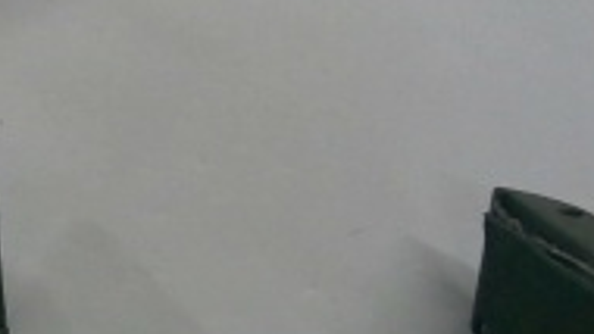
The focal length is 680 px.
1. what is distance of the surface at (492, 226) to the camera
Approximately 4.0 inches.
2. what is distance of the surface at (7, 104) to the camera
Approximately 5.1 inches.
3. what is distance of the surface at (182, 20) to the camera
Approximately 5.7 inches.
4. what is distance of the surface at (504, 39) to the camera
Approximately 6.3 inches.
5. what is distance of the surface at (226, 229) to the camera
Approximately 4.9 inches.
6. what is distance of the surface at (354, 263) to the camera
Approximately 5.0 inches.
